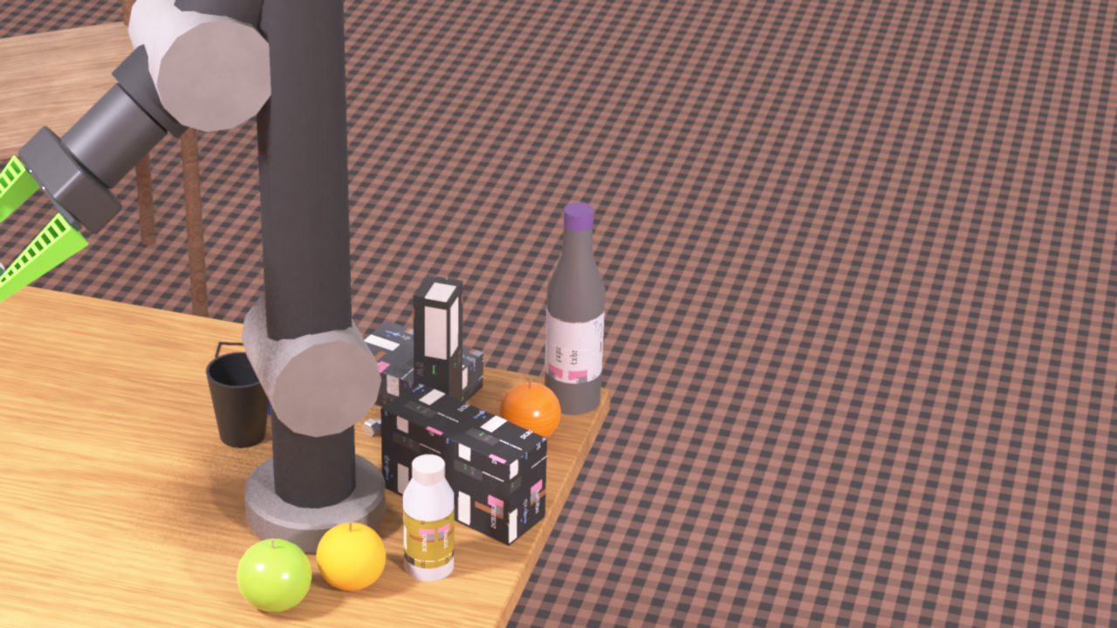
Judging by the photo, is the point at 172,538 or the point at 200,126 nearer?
the point at 200,126

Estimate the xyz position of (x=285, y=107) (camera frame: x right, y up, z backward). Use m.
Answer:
(-0.236, 0.179, -2.003)

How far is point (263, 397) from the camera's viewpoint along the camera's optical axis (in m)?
2.345

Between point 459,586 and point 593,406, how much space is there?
0.330 m

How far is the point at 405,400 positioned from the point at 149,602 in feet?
1.048

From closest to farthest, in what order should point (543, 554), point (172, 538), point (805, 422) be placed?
point (172, 538) < point (543, 554) < point (805, 422)

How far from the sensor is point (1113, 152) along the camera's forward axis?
4893 mm

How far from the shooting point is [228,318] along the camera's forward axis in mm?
4237

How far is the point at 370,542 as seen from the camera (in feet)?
7.065

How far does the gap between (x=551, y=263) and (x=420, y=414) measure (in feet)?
7.177

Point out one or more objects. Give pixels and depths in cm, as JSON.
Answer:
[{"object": "box", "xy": [473, 458], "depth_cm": 221.8}]

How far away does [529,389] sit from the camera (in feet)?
7.782

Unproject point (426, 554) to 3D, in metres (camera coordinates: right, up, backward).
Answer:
(-0.124, -0.226, -2.176)

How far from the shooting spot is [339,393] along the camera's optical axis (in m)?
2.148

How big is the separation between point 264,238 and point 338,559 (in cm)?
30.6

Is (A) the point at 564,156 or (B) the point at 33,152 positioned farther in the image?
(A) the point at 564,156

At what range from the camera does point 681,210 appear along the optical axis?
182.21 inches

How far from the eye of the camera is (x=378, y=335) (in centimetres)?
247.8
